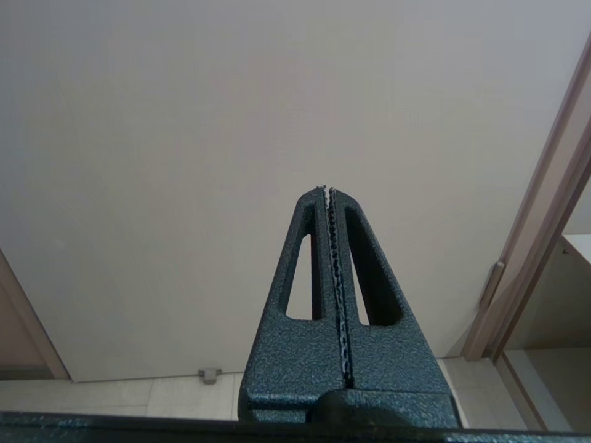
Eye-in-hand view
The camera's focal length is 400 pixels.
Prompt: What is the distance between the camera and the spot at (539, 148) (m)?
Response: roughly 0.627 m

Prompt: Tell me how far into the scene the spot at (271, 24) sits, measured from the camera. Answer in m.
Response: roughly 0.497 m

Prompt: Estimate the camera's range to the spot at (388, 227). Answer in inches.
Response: roughly 27.7 in

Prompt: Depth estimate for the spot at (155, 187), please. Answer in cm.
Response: roughly 62.1 cm

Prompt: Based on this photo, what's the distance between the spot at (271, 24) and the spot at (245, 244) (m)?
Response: roughly 0.362 m

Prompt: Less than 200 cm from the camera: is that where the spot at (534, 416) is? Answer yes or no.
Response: yes

